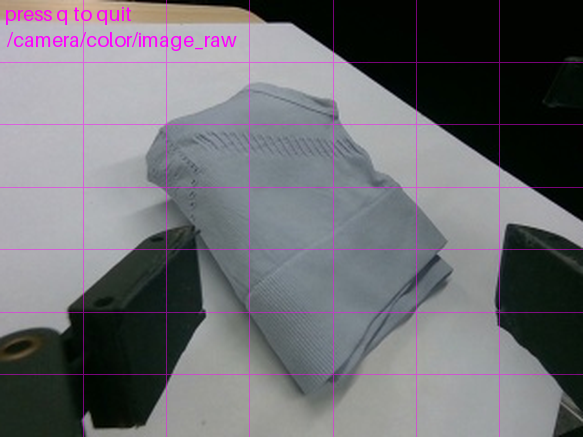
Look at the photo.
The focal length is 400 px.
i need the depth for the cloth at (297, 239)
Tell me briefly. Roughly 21.6 cm from the viewpoint.
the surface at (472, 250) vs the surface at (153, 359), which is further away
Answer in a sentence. My answer is the surface at (472, 250).
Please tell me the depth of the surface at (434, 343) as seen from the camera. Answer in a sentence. It's about 24.6 cm away.
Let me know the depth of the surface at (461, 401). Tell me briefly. About 22.1 cm.
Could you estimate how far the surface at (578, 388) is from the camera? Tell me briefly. 6.2 cm or so.
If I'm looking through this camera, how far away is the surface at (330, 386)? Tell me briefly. Estimated at 20.2 cm.
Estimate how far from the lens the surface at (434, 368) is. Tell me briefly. 23.1 cm, roughly.
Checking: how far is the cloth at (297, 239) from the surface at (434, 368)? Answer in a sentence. That's roughly 11.5 cm.
